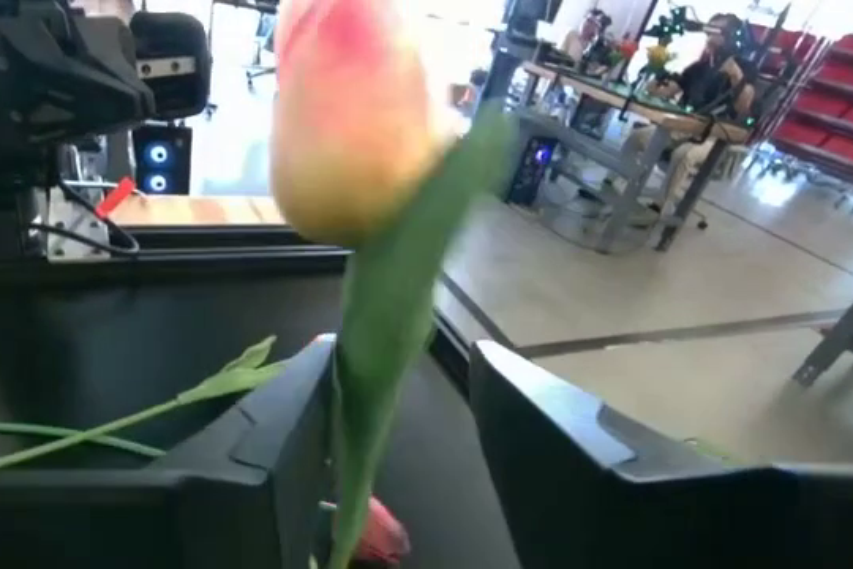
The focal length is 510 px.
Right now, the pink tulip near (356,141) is 5 centimeters from the gripper tips.
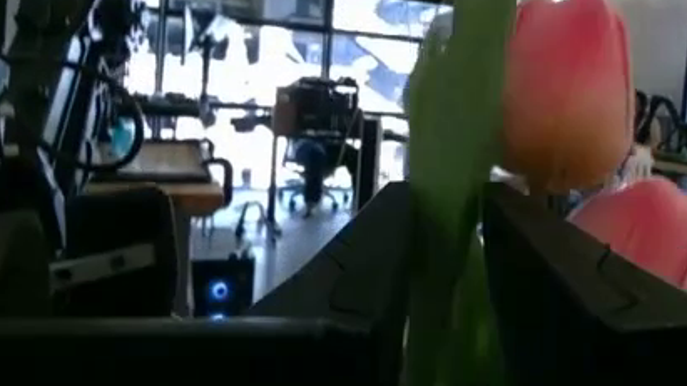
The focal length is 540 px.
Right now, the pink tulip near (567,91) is 3 centimeters from the gripper tips.
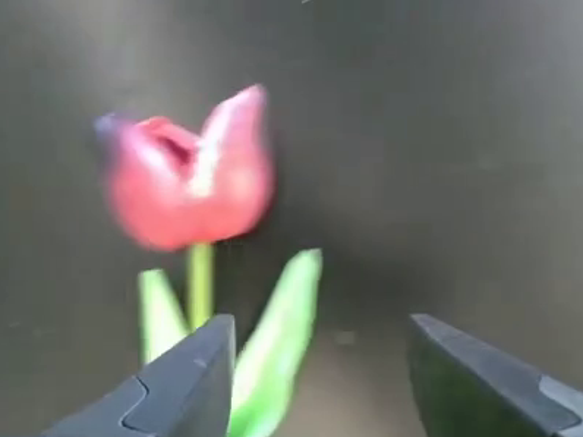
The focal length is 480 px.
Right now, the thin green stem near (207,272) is 7 centimeters from the gripper tips.
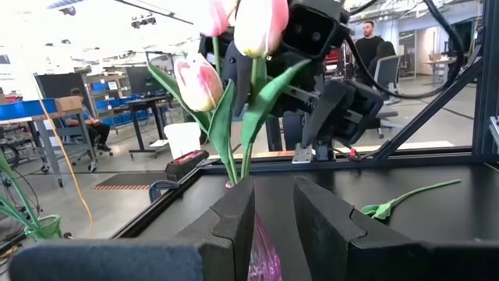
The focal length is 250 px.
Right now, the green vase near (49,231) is 33 centimeters from the gripper tips.
